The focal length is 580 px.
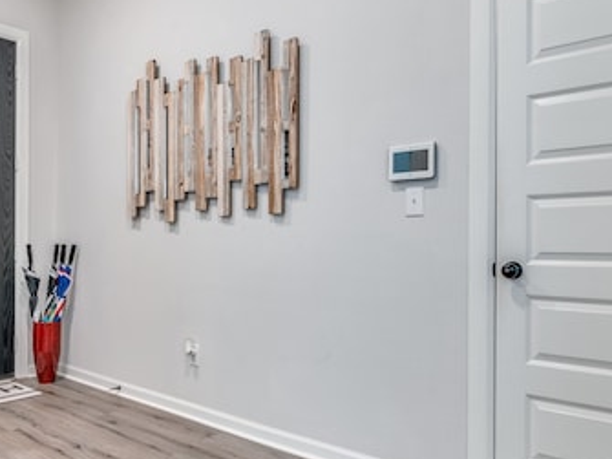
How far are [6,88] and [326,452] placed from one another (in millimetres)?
3067

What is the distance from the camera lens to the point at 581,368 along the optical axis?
201cm

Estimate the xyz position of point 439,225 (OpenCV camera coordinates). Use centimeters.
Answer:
(49, -1, 226)

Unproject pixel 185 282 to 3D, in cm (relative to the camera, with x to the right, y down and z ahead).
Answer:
(-67, 29, 312)

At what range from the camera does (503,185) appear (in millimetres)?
2155

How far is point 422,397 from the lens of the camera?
2.28 metres

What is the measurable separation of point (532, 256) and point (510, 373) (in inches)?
16.5

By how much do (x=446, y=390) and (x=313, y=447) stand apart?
70 cm

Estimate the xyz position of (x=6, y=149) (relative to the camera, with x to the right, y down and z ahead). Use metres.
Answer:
(-2.01, -0.54, 3.66)

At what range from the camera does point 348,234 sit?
248 cm

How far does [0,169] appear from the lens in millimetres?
3631

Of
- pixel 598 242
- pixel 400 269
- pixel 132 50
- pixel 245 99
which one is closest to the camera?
pixel 598 242

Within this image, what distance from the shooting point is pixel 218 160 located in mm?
2910

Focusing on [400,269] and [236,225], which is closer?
[400,269]

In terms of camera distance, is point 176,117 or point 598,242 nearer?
point 598,242

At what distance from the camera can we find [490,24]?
2.18 m

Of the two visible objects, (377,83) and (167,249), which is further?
(167,249)

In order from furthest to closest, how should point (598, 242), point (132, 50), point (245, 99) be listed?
1. point (132, 50)
2. point (245, 99)
3. point (598, 242)

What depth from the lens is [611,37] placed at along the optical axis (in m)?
1.98

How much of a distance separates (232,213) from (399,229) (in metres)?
0.92

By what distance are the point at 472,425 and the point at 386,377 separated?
0.36 meters

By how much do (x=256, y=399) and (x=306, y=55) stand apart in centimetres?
164

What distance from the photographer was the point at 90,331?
12.0 feet
